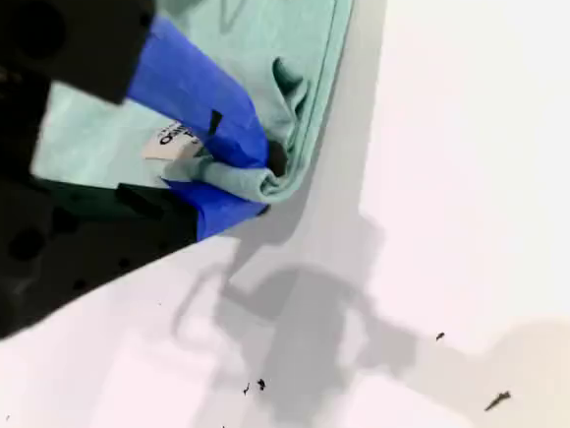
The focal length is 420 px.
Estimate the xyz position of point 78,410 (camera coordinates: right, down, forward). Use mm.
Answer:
(-102, 108, 222)

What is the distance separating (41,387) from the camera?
0.243 m

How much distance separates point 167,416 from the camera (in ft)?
0.592

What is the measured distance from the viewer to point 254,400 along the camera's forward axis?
150 mm

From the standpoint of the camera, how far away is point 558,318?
9.5 centimetres

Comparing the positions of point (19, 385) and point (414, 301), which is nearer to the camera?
point (414, 301)

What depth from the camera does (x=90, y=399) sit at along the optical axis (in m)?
0.215

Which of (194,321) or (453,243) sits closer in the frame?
(453,243)

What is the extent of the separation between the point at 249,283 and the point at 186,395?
0.062 m

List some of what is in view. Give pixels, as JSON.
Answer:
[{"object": "t-shirt", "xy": [292, 39]}]

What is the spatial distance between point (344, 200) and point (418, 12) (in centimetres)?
6.1

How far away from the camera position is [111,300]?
0.200m

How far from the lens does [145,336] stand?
0.186 meters

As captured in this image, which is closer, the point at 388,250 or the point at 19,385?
the point at 388,250

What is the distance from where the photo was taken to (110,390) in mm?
204

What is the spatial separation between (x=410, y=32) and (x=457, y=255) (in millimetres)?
70

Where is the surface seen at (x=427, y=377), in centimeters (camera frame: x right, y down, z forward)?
(3.9, 4.9, 11.4)
